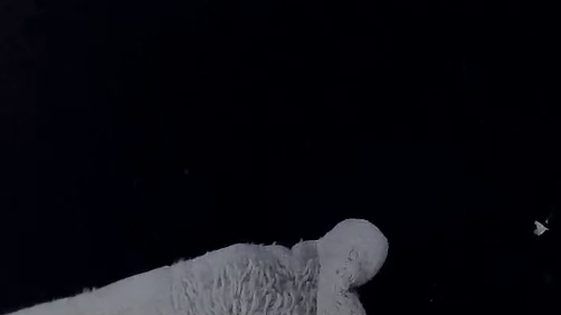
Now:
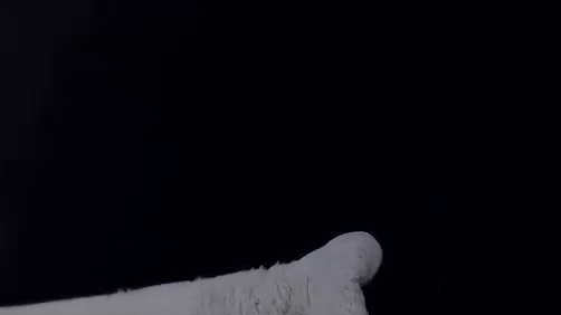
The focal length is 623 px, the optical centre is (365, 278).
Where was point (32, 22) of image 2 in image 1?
out of view
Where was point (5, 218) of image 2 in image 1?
out of view
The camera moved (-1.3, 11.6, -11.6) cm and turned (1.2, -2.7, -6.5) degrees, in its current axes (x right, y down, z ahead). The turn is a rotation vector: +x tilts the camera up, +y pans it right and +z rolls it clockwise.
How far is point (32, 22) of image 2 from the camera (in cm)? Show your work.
Same point in image 1: out of view, so can't triangulate
Depth ~ 39.9 cm
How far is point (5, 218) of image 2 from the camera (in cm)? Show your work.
Same point in image 1: out of view, so can't triangulate
Depth ~ 33.5 cm
